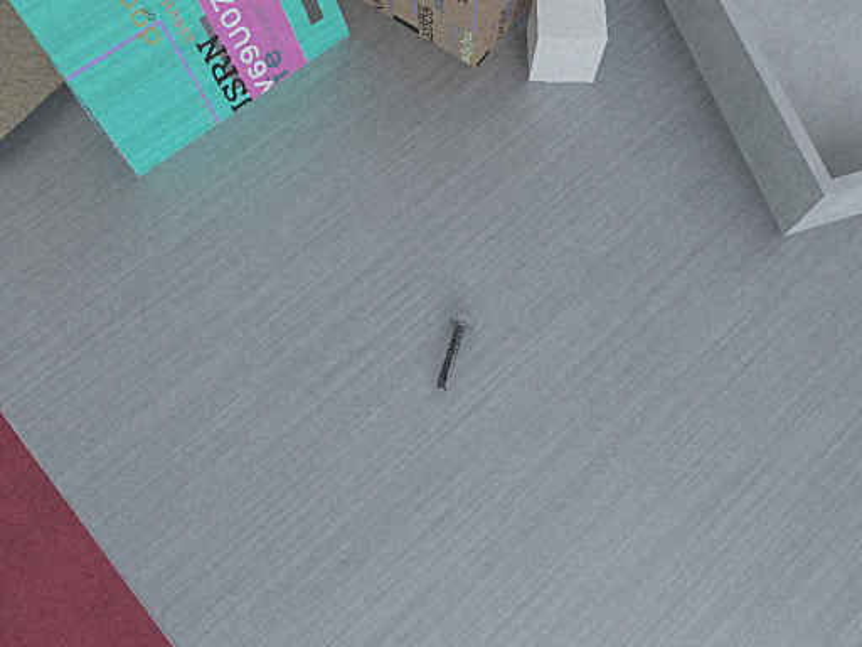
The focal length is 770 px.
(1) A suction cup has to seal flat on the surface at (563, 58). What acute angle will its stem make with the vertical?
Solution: 90°
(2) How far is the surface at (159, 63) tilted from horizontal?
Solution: 64°
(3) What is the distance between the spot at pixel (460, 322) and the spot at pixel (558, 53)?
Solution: 11.3 centimetres
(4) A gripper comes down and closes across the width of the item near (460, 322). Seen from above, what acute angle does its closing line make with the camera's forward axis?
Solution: 72°
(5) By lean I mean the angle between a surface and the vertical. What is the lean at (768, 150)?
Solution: 0°
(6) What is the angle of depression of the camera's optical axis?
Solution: 71°
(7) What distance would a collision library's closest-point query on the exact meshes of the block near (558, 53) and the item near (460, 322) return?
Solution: 10.7 centimetres
